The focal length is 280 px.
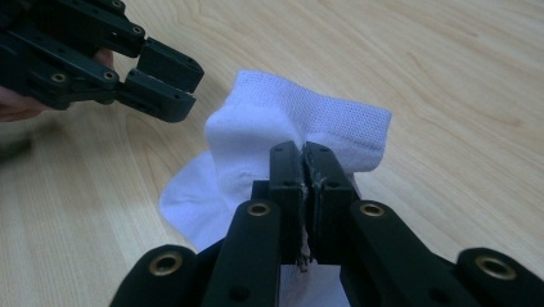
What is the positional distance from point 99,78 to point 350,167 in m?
0.136

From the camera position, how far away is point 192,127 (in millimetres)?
225

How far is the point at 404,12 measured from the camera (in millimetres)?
269

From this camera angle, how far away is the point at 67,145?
0.229 metres

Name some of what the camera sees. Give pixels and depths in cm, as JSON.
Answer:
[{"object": "sock", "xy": [288, 112], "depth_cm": 12.8}]

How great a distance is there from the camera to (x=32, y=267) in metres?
0.180

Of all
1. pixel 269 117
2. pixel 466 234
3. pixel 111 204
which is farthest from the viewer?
pixel 111 204

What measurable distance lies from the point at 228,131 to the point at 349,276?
0.080 m

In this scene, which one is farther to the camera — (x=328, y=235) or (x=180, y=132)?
(x=180, y=132)

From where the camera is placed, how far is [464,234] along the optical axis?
16.5 centimetres

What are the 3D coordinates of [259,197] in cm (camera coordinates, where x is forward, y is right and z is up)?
(8.6, -0.4, -1.3)

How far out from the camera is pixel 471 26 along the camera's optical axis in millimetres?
251

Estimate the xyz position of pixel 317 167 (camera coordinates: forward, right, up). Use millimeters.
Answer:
(88, 14, -4)

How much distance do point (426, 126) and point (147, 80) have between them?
0.628 feet

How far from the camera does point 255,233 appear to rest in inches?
2.52

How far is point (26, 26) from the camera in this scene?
13.8 cm

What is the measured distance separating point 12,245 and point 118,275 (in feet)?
0.280

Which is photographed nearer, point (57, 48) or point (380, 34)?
point (57, 48)
